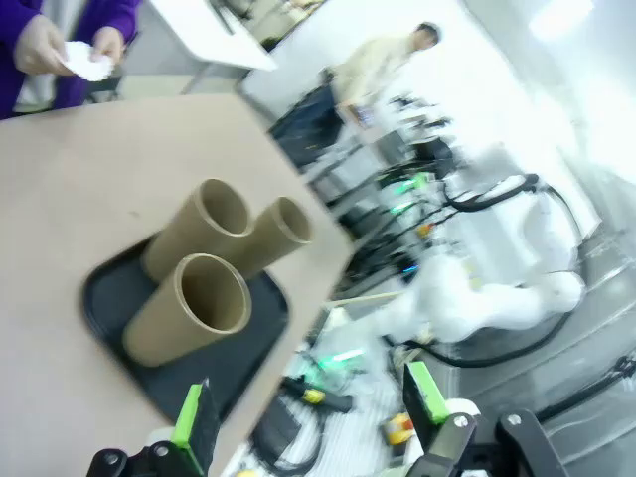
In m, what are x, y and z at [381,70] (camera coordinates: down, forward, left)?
(-1.015, 1.884, -0.400)

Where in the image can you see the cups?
(188, 308)

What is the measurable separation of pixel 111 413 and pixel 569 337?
145.65 inches

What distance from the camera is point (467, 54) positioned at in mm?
2800

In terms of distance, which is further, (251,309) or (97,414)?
(251,309)

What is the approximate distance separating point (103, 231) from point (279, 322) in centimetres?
34.8

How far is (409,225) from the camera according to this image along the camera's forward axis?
228.6 centimetres

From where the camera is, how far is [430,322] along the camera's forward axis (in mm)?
773

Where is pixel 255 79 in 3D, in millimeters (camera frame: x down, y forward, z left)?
(-1662, 3296, 553)

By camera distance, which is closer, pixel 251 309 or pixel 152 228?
pixel 152 228

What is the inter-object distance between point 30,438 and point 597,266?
4.609 m

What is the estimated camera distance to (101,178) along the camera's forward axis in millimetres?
483

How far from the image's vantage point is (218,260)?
371 millimetres

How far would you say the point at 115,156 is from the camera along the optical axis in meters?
0.524

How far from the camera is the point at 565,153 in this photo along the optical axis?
9.863 feet

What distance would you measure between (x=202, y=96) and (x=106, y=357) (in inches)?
27.12

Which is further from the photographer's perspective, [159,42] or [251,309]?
[159,42]

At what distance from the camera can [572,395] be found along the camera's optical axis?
2.188m
